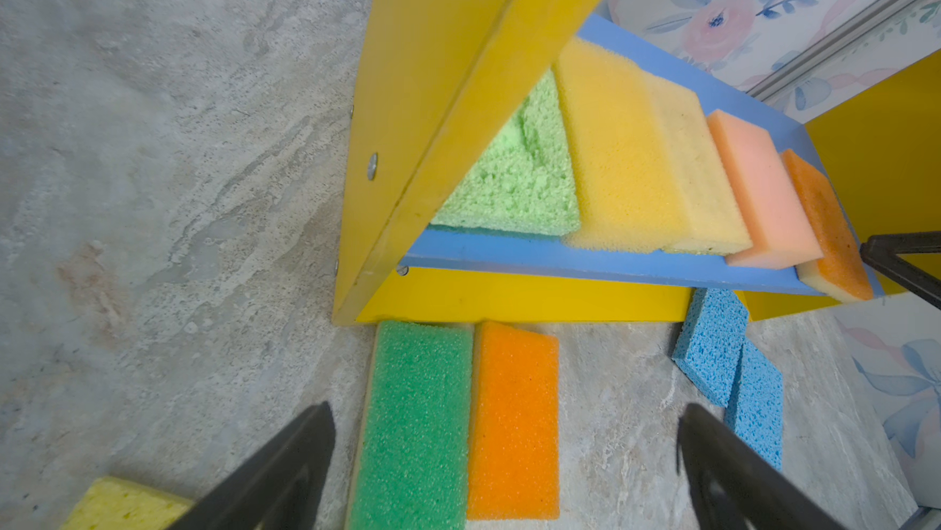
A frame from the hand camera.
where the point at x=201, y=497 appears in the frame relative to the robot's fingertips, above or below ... below
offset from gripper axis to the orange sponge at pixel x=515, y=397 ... 10 mm right; 142 mm down
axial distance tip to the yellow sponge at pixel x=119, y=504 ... 31 mm
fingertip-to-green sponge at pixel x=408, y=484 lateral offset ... 56 mm left
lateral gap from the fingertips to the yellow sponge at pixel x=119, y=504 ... 173 mm left
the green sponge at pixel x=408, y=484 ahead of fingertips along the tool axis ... 64 mm
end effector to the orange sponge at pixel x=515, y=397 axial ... 120 mm
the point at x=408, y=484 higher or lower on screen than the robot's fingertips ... lower
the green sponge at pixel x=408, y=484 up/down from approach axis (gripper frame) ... 140 mm down
